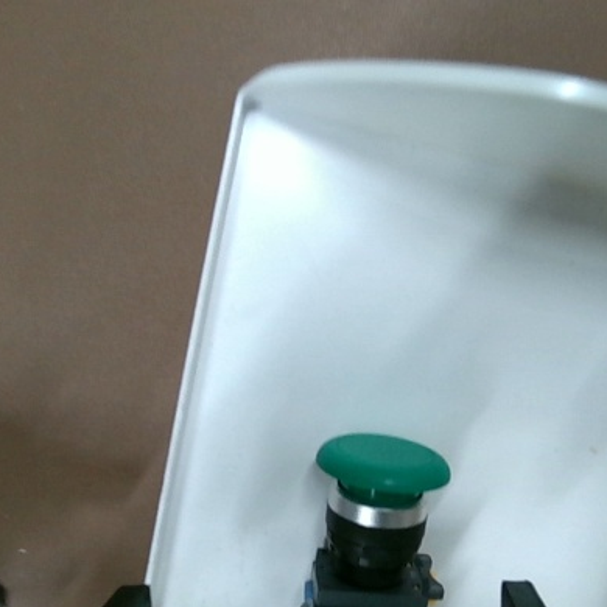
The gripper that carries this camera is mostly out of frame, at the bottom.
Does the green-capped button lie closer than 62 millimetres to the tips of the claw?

Yes.

